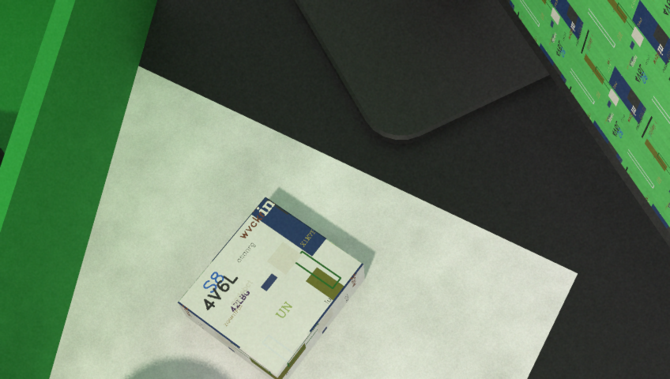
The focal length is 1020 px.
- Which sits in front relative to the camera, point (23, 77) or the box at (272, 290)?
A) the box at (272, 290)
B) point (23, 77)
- A
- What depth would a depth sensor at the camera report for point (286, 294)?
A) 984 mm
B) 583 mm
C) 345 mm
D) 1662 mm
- B
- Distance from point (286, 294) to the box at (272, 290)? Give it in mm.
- 8 mm
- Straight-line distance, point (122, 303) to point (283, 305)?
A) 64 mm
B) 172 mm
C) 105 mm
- C
